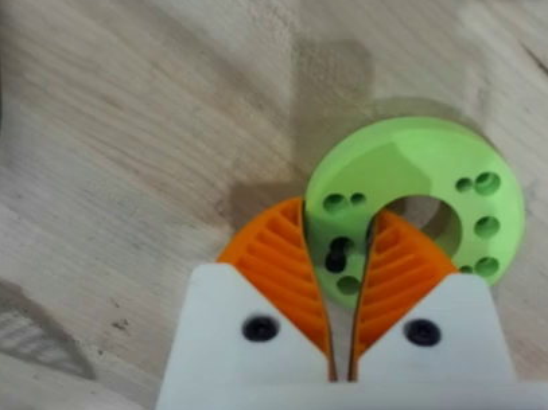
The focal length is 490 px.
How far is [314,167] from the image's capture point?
0.198m

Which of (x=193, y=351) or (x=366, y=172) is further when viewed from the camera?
(x=366, y=172)

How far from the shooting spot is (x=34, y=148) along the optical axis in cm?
20.4

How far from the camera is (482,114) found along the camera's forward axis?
18.3cm

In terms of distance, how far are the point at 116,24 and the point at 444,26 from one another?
0.116 m

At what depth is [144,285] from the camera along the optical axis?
0.232 meters

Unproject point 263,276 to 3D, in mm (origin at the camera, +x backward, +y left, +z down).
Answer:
(-152, 3, 22)

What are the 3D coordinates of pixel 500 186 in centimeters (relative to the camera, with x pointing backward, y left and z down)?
(-18.2, -8.7, -0.7)

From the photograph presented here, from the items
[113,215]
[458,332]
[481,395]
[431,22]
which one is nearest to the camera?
[481,395]

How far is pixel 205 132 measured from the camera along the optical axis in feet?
0.640

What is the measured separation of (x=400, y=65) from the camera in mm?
177

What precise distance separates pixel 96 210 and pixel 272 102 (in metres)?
0.088

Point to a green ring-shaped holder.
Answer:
(431, 206)

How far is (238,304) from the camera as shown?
13.2cm

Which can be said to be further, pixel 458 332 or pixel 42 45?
pixel 42 45

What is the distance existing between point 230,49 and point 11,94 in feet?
0.276

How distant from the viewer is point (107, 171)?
0.676ft

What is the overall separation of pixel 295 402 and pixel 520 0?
5.99 inches
